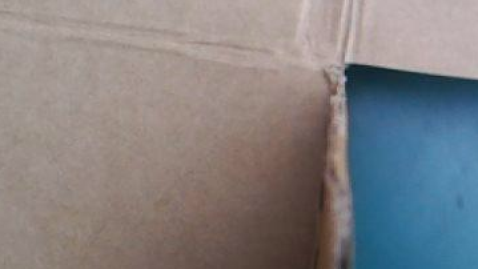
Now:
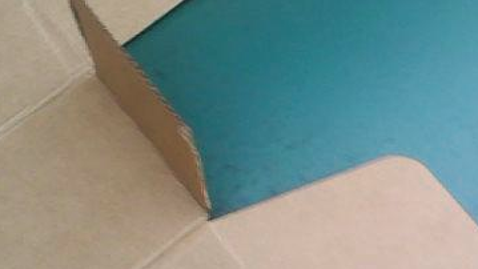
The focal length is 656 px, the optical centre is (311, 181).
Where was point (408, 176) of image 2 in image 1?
out of view
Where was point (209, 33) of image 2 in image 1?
out of view
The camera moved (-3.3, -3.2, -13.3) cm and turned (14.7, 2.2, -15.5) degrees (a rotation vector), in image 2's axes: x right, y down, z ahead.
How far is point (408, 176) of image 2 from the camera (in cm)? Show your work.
In image 1: out of view, so can't triangulate
Depth by eye ~ 31.9 cm
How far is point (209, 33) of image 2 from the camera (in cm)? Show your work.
In image 1: out of view, so can't triangulate
Depth by eye ~ 33.0 cm
